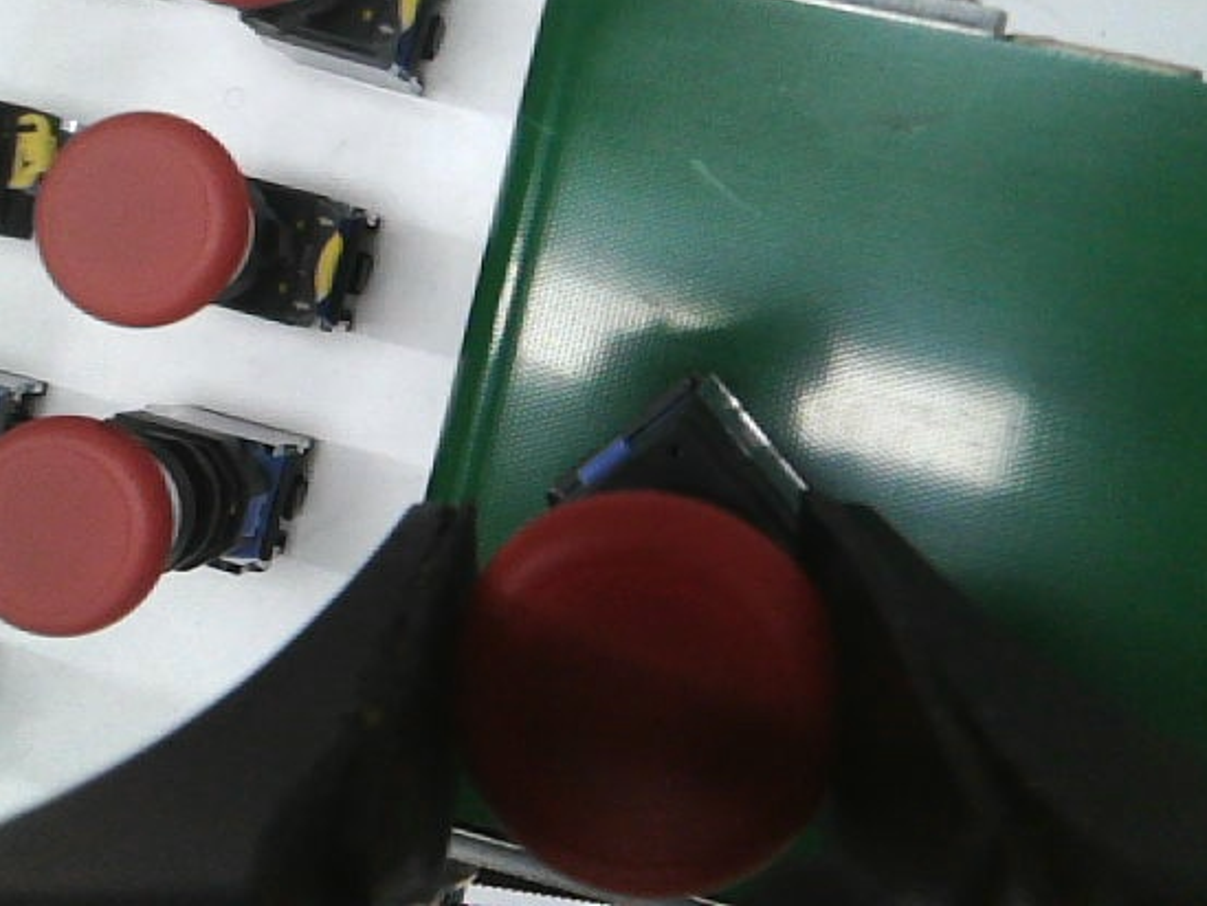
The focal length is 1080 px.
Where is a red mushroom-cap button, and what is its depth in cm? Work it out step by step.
Pixel: (67, 498)
Edges: (64, 418), (64, 634)
Size in pixels = 634 − 418 = 216 px
Real size ≈ 3.7 cm
Distance = focal length × real size / size in pixels = 1080 × 3.7 / 216 = 18.5 cm
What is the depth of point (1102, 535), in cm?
17.5
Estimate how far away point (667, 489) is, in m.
0.141
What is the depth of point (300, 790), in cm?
6.6
